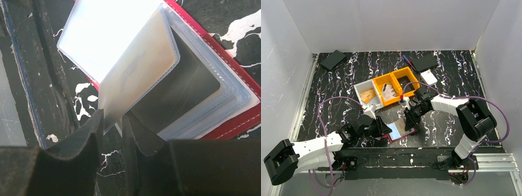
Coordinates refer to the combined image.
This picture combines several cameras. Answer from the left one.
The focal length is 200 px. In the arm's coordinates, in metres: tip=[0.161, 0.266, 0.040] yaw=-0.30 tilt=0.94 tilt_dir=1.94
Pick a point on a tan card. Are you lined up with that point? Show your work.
Tan card: pixel (141, 75)
Where the gripper would land if lowered vertically: (112, 112)
Offset right in the picture ≈ 0.029 m
Offset up in the picture ≈ 0.031 m
Picture right, in the arm's axes = (cos(yaw), sin(yaw)) = (cos(-0.30), sin(-0.30)) = (0.955, -0.296)
Picture up, in the arm's axes = (-sin(yaw), cos(yaw)) = (0.296, 0.955)
Move = offset right * picture right + offset up * picture up = 0.029 * (0.955, -0.296) + 0.031 * (0.296, 0.955) = (0.037, 0.021) m
New position = tip + move = (0.161, 0.266) + (0.037, 0.021) = (0.198, 0.287) m
Length of the move = sqrt(0.037^2 + 0.021^2) = 0.043 m
Lined up (within 0.02 m)? 0.043 >= 0.02, so no
